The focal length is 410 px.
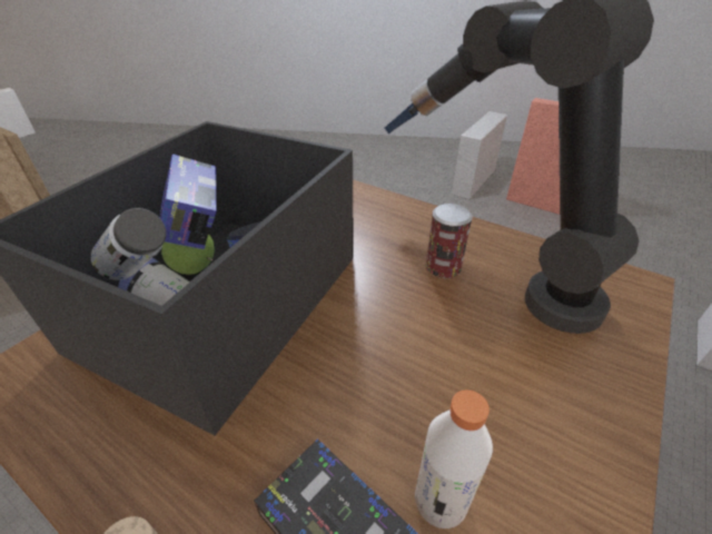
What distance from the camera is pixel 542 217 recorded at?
2184 millimetres

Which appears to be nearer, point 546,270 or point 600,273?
point 600,273

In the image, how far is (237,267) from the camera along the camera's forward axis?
46.2 centimetres

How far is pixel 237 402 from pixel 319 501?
7.18 inches

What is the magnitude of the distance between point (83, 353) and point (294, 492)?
1.152 ft

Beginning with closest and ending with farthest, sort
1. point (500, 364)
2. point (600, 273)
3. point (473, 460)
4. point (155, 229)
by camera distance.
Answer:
point (473, 460) < point (155, 229) < point (600, 273) < point (500, 364)

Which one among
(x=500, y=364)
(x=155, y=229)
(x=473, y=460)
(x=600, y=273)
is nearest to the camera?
(x=473, y=460)

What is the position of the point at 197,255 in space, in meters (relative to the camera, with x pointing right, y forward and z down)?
(-0.236, 0.610, -0.017)

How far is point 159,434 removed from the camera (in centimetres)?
51.8

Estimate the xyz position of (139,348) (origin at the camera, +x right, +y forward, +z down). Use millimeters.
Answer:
(-239, 453, 90)

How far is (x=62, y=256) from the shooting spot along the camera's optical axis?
1.885 feet

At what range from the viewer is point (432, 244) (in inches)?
28.21

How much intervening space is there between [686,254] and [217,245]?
2.147 metres

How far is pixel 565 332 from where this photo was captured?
2.104 feet

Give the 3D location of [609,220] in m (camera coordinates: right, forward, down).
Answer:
(0.345, 0.559, -0.063)

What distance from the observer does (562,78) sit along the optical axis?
49.7 cm

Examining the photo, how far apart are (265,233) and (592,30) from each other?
432 millimetres

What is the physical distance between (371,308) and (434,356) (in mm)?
136

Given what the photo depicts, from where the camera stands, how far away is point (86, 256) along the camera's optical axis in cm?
60.6

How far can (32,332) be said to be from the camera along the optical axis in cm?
157.5

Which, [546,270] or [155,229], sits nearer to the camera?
[155,229]

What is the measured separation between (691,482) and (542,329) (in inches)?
37.16
